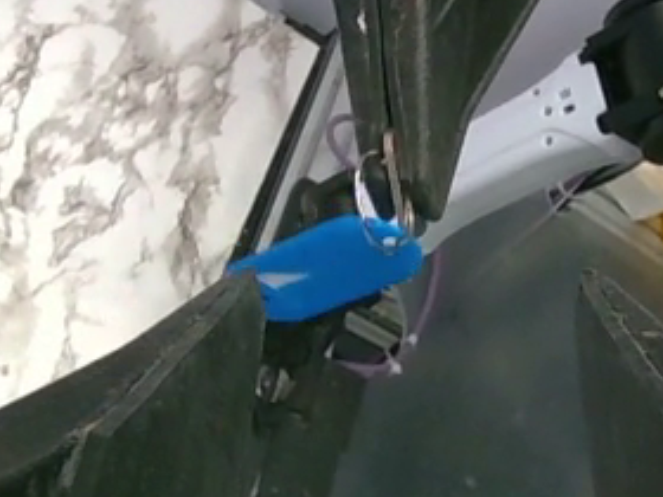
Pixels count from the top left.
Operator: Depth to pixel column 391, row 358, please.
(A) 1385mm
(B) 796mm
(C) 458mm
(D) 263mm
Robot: B
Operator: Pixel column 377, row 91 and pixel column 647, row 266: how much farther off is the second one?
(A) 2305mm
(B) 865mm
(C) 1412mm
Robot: B
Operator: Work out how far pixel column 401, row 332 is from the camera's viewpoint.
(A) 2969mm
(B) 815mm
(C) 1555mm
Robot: B
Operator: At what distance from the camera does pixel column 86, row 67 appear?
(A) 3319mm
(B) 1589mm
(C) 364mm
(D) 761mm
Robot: D
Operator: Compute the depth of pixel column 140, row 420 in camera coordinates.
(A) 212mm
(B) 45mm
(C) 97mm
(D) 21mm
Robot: C
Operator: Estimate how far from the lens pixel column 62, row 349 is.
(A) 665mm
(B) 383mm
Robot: A
